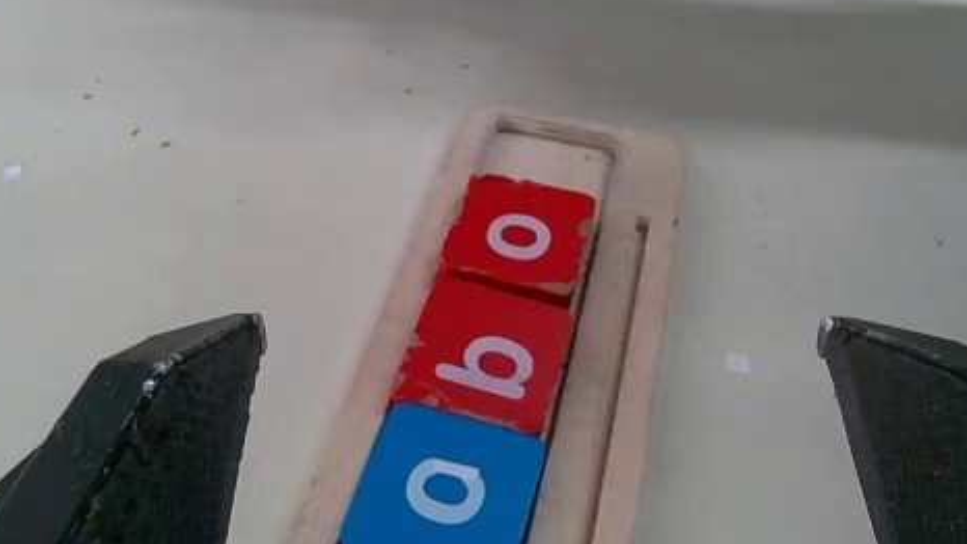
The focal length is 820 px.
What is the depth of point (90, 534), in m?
0.062
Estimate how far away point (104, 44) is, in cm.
25.3
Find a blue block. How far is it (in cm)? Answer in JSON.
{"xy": [449, 488], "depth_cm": 15.2}
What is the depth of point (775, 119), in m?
0.233
